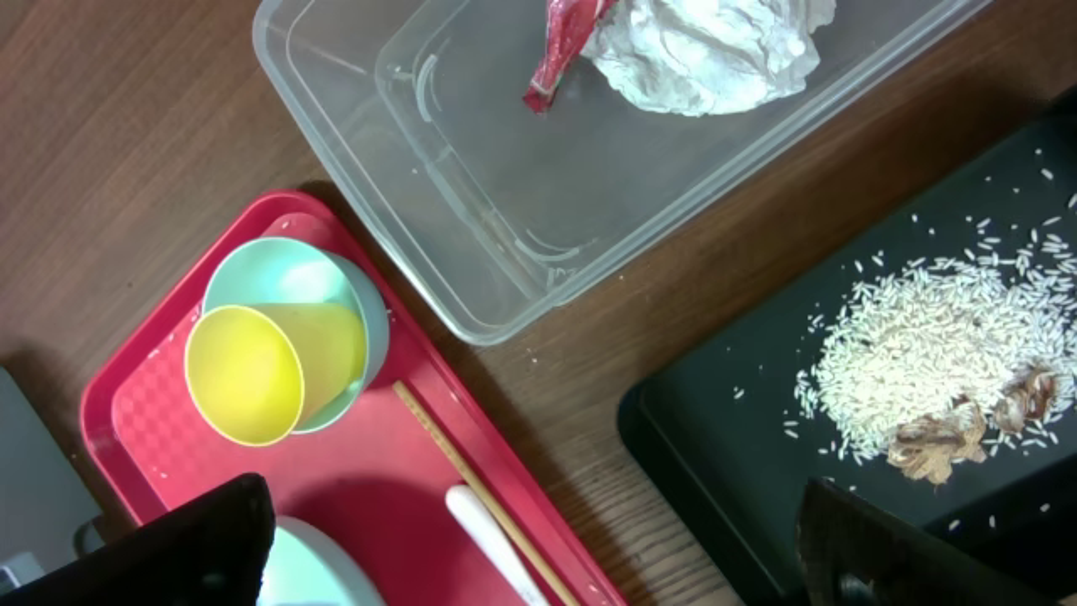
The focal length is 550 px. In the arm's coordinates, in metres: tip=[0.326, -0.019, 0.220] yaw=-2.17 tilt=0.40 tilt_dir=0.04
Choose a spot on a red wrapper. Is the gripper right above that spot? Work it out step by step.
Red wrapper: at (562, 34)
Spot straight below the gripper: (632, 318)
Offset right in the picture ≈ -0.037 m
Offset up in the picture ≈ 0.152 m
Picture right, in the arm's axes = (cos(yaw), sin(yaw)) = (cos(-2.17), sin(-2.17)) = (-0.564, -0.826)
Picture up, in the arm's axes = (-sin(yaw), cos(yaw)) = (0.826, -0.564)
Move = offset right * picture right + offset up * picture up = -0.037 * (-0.564, -0.826) + 0.152 * (0.826, -0.564) = (0.146, -0.055) m
Target = tip + move = (0.326, -0.019) + (0.146, -0.055) = (0.472, -0.074) m
Distance to move = sqrt(0.146^2 + (-0.055)^2) = 0.156 m
Lined up (within 0.02 m)? 0.156 >= 0.02, so no
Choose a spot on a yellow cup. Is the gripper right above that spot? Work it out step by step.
Yellow cup: at (275, 356)
Spot straight below the gripper: (632, 318)
Offset right in the picture ≈ -0.192 m
Offset up in the picture ≈ -0.020 m
Picture right, in the arm's axes = (cos(yaw), sin(yaw)) = (cos(-2.17), sin(-2.17)) = (-0.564, -0.826)
Picture up, in the arm's axes = (-sin(yaw), cos(yaw)) = (0.826, -0.564)
Move = offset right * picture right + offset up * picture up = -0.192 * (-0.564, -0.826) + (-0.020) * (0.826, -0.564) = (0.092, 0.170) m
Target = tip + move = (0.326, -0.019) + (0.092, 0.170) = (0.418, 0.151) m
Distance to move = sqrt(0.092^2 + 0.170^2) = 0.193 m
Lined up (within 0.02 m)? 0.193 >= 0.02, so no
